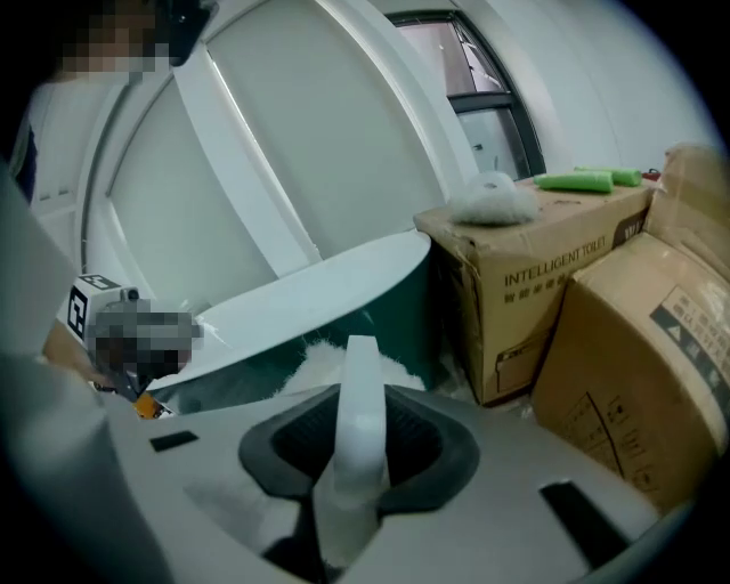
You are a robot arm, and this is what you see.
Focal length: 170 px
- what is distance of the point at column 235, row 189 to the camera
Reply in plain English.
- Roughly 64.4 cm from the viewpoint.
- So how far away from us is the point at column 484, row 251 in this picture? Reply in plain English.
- It's 18.5 cm away.
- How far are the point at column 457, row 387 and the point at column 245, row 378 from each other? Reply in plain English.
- approx 62.5 cm
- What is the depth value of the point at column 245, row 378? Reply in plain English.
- It's roughly 28.0 cm from the lens.
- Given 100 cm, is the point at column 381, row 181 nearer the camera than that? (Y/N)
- Y
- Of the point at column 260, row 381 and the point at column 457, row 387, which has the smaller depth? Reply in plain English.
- That's the point at column 260, row 381.
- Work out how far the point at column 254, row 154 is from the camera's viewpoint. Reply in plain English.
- Estimated at 62.7 cm.
